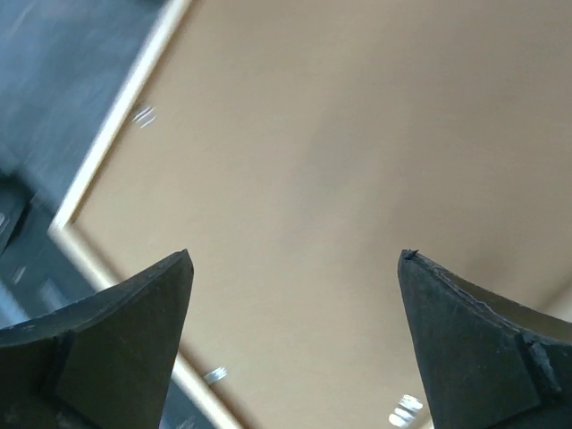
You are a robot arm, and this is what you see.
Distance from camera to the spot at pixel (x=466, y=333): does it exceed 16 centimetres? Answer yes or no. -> no
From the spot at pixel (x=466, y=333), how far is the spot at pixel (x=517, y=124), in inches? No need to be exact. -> I'd say 7 inches.
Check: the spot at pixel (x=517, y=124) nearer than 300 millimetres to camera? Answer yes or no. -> yes
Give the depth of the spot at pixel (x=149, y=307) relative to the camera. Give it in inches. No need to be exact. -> Maybe 4 inches.
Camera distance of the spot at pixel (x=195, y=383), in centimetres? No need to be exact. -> Roughly 30 centimetres from the viewpoint.
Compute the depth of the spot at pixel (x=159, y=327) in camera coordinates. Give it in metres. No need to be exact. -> It's roughly 0.12 metres from the lens.
